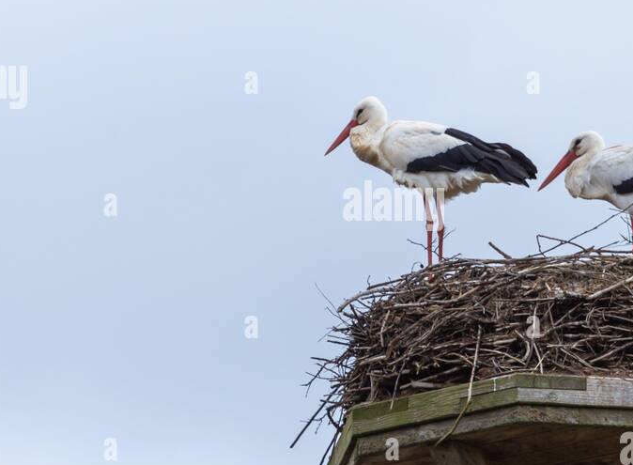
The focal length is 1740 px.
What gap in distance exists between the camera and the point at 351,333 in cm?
861

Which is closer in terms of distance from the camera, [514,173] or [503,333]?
[503,333]

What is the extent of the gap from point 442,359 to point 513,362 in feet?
1.22

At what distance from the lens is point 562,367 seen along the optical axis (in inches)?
298

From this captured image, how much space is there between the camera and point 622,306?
25.7 feet

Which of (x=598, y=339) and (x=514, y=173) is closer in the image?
(x=598, y=339)

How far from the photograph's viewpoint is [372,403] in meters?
7.72

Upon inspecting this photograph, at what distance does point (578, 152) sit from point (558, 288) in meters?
4.28

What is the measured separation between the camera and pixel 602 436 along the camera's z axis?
7.30 m

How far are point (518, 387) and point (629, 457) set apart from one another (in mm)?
673

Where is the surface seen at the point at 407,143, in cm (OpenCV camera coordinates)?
(60, -60, 1162)

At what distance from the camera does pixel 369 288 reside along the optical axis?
345 inches

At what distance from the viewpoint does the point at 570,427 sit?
716 cm

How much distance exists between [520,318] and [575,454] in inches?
26.5

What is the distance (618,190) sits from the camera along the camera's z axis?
11427 mm

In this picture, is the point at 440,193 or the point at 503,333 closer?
the point at 503,333

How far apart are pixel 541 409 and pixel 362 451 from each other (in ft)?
3.05

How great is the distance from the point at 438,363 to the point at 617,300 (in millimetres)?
871

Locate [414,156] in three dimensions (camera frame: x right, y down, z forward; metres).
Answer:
(0.65, -0.51, 11.57)

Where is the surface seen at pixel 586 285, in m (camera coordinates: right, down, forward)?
(1.25, 0.24, 8.04)

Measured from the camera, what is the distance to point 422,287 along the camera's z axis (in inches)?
332
